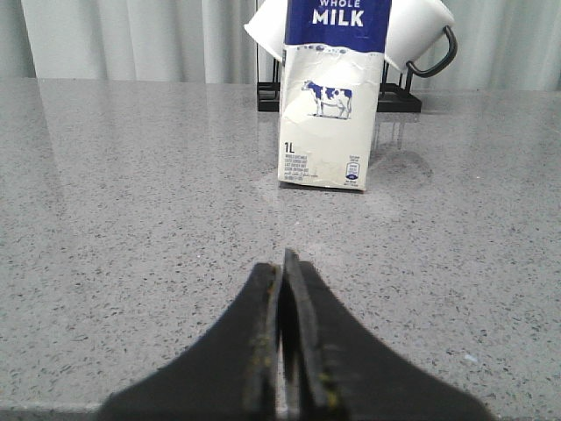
Estimate the camera's range to the point at (8,241). I need it in mm. Digits only.
281
The point at (123,253) closer than the point at (208,349)? True or false?
False.
What's the depth to the point at (98,173) in mm? Digits only.
386
Which object has the greater depth, the point at (79,363) or the point at (250,405)?
point at (79,363)
What depth would a depth sensor at the camera report for the point at (301,177) in mm? Digits only.
355
